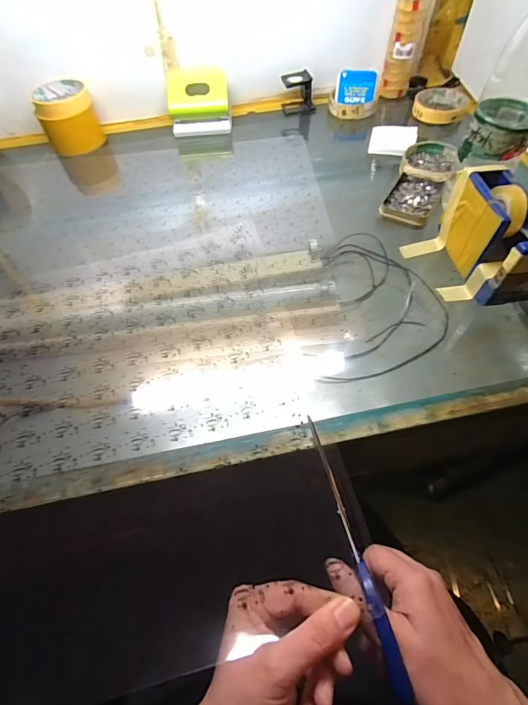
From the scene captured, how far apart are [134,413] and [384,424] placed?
22.7 cm

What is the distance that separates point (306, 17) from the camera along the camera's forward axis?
57.7 cm

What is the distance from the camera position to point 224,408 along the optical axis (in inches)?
12.57

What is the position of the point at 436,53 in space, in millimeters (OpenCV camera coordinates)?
(323, -560, 660)

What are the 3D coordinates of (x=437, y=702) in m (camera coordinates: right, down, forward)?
(0.101, 0.205, 0.206)

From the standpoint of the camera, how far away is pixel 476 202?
0.360 meters

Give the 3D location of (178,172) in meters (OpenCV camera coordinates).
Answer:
(-0.131, -0.273, 0.535)

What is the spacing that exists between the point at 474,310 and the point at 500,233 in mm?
285

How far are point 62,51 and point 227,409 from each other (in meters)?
0.641

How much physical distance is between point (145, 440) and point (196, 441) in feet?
0.151

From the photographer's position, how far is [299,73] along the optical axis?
60.2cm

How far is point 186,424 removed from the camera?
31.6 centimetres

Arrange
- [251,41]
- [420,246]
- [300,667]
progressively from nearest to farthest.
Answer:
1. [300,667]
2. [420,246]
3. [251,41]

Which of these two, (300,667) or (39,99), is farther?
(39,99)

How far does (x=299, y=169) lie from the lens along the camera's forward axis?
52.8 centimetres

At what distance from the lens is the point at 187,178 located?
0.528 metres

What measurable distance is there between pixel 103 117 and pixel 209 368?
55.8 cm

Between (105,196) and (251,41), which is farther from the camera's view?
(251,41)

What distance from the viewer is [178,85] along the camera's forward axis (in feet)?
1.897

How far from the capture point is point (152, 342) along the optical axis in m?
0.367

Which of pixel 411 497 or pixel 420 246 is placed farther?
pixel 411 497

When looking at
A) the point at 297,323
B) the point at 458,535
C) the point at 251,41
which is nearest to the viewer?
the point at 297,323

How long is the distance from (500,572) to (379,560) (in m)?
0.935
